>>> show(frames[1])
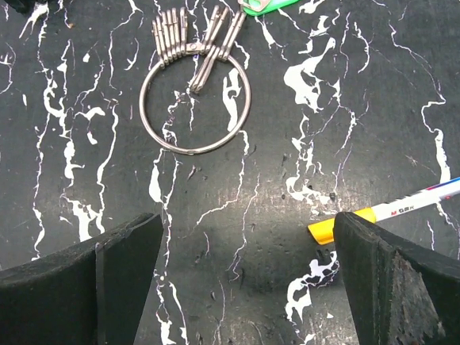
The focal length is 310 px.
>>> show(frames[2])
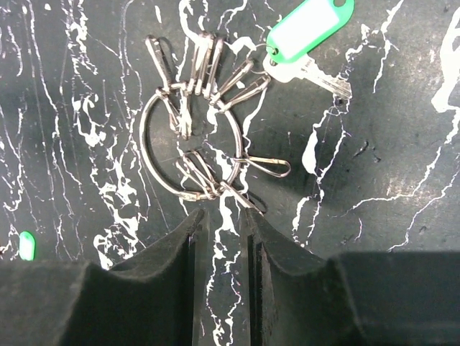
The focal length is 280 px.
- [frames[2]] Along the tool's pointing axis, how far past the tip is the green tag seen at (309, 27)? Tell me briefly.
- 7.2 cm from the fingertips.
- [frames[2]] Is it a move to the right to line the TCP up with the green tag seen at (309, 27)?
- yes
